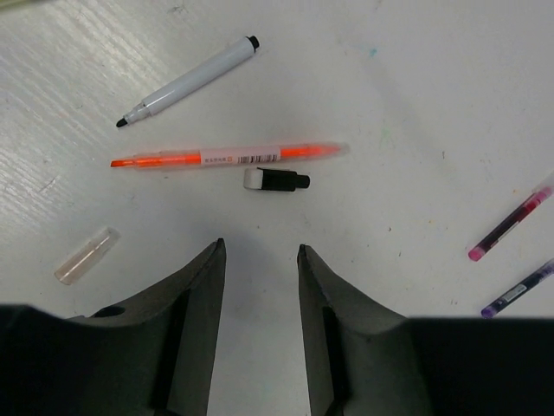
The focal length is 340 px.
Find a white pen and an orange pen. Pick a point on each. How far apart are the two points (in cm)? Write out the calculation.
White pen: at (243, 49), depth ≈ 18.8 cm
Orange pen: at (314, 151), depth ≈ 22.1 cm
Difference across the image ≈ 6.7 cm
Depth difference = 22.1 − 18.8 = 3.3 cm
Total distance = √(difference across the image² + depth difference²) = √(6.7² + 3.3²) = 7.5 cm
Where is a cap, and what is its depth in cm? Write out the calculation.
Pixel: (264, 179)
Edges: (244, 177), (309, 182)
Apparent size = √((309 − 244)² + (182 − 177)²) = 65 px
Physical size ≈ 4.2 cm
Distance from the camera = focal length × physical size ÷ apparent size = 340 × 4.2 ÷ 65 = 22.0 cm
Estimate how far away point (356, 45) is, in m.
0.219
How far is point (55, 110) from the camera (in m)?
0.162
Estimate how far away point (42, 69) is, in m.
0.156
